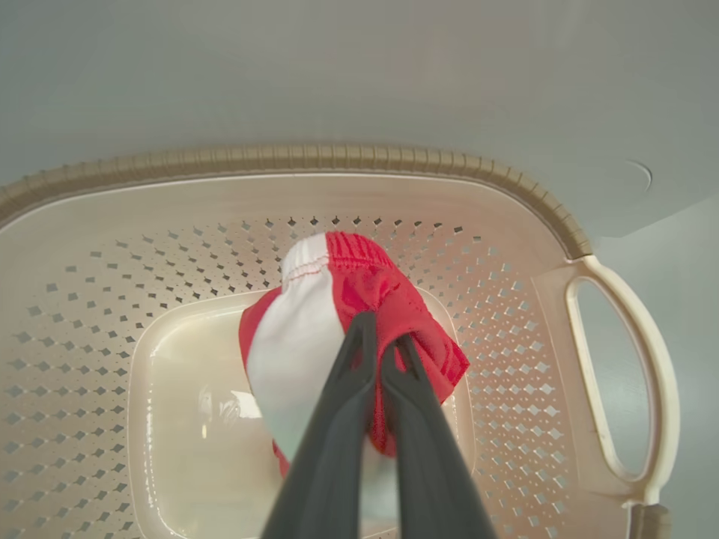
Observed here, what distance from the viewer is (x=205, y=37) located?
15.4cm

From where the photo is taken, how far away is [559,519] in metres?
0.147

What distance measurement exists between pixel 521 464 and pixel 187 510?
209mm

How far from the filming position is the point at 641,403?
0.299m

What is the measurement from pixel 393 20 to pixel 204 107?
102 mm

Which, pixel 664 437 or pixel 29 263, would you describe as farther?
pixel 29 263

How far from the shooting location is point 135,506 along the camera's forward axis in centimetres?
22.4

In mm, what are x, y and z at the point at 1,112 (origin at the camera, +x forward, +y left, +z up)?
(188, 178, 78)

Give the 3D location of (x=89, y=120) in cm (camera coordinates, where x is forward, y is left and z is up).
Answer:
(19.6, 13.9, 7.7)

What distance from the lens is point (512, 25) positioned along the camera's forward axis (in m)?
0.151

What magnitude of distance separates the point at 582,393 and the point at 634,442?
0.733 ft

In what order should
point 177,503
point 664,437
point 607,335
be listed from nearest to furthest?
1. point 664,437
2. point 177,503
3. point 607,335

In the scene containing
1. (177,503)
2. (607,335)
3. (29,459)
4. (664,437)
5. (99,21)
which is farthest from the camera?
(607,335)

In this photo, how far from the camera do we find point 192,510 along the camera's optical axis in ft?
0.757

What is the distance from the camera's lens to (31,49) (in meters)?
0.155

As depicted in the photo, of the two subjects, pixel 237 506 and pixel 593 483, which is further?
pixel 237 506

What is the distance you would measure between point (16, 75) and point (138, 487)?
0.767 ft

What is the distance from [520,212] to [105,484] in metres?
0.279

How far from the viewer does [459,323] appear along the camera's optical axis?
239 mm

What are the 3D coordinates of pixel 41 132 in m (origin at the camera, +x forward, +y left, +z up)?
(0.203, 0.170, 0.073)

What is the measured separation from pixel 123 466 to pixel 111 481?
1.0 cm

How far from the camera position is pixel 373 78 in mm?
177
